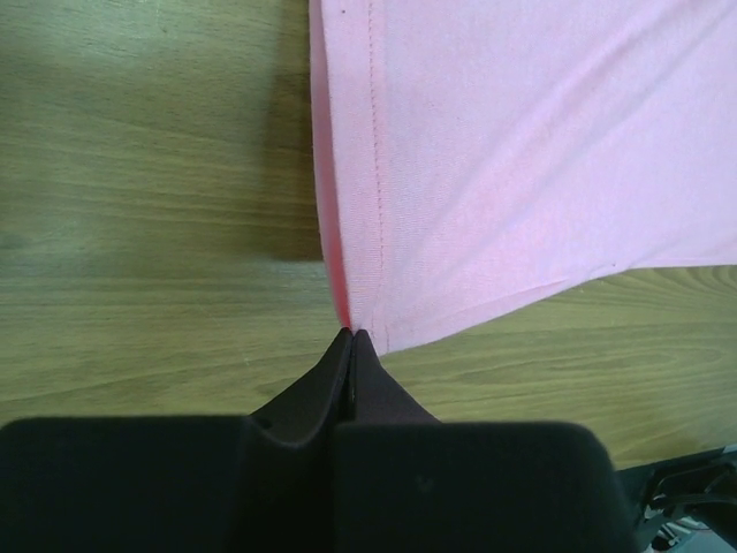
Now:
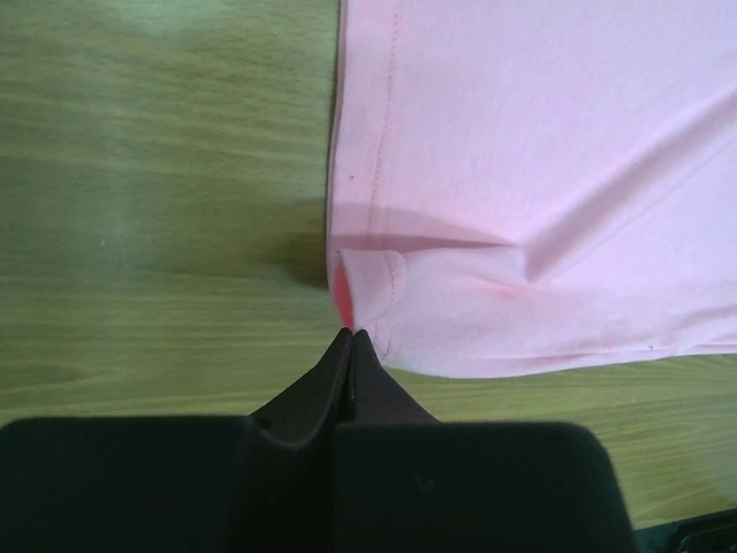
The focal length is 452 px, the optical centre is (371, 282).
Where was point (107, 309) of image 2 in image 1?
[46, 159]
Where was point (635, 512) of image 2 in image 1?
[614, 453]
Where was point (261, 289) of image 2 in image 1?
[224, 153]
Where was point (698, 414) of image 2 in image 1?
[673, 343]
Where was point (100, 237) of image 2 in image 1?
[35, 66]
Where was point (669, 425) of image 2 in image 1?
[646, 354]
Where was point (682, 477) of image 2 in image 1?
[658, 414]
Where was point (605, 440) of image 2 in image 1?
[585, 366]
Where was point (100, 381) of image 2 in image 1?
[40, 252]
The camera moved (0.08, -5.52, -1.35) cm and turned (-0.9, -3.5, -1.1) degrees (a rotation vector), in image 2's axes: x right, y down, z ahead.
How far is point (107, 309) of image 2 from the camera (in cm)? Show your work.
Match in image 1: (46, 159)
Lens distortion: small
With the camera's turn undone = (46, 159) rotated by (0.9, 3.5, 1.1) degrees = (87, 151)
Disparity in y = 151 − 309 = -158 px
Pixels from centre = 151 − 282 = -131 px
Depth = (focal length × move down − pixels from centre × move ahead) ÷ disparity = (452 × (-5.52) − (-131) × (-1.35)) ÷ (-158) = (-2495.04 − 176.85) ÷ (-158) = -2671.89 ÷ (-158) = 16.9 cm
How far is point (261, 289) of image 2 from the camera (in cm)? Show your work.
Match in image 1: (224, 153)
Lens distortion: small
With the camera's turn undone = (224, 153) rotated by (0.9, 3.5, 1.1) degrees = (256, 145)
Disparity in y = 145 − 289 = -144 px
Pixels from centre = 145 − 282 = -137 px
Depth = (focal length × move down − pixels from centre × move ahead) ÷ disparity = (452 × (-5.52) − (-137) × (-1.35)) ÷ (-144) = (-2495.04 − 184.95) ÷ (-144) = -2679.99 ÷ (-144) = 18.6 cm
